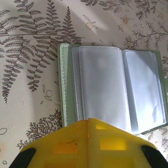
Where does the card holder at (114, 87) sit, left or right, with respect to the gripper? right
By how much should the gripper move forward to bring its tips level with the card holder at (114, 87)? 7.6 cm
